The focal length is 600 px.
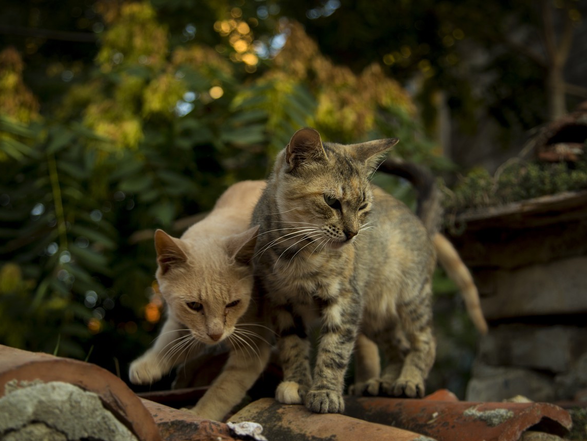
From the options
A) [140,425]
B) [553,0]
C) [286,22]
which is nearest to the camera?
[140,425]

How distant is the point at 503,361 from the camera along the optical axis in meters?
4.40

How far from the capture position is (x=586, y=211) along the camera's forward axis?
12.4ft

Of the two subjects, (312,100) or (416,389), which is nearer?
(416,389)

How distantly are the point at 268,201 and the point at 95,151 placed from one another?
2.22m

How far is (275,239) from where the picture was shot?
9.39 ft

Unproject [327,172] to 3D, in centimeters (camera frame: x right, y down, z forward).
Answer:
(16, -23, 284)

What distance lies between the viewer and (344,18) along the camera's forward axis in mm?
6582

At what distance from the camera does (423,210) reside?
3.98 m

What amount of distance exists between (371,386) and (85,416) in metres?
2.19

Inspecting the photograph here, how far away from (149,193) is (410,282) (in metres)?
2.16

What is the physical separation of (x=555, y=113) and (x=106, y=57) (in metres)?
4.59

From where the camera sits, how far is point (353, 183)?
9.34 feet

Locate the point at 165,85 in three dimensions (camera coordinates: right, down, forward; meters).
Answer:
(-1.03, -1.09, 4.82)

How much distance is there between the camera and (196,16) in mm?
6027

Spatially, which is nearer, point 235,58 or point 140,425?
point 140,425

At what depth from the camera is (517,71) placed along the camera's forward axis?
7.33 metres

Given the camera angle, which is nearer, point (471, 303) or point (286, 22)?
point (471, 303)

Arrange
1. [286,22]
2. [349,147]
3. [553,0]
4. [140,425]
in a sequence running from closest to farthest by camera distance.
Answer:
[140,425]
[349,147]
[286,22]
[553,0]

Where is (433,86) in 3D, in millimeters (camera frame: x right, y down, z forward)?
(1759, -1678, 7505)

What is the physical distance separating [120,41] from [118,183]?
4.29ft

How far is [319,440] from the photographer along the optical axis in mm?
2258

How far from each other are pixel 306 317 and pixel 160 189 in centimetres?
216
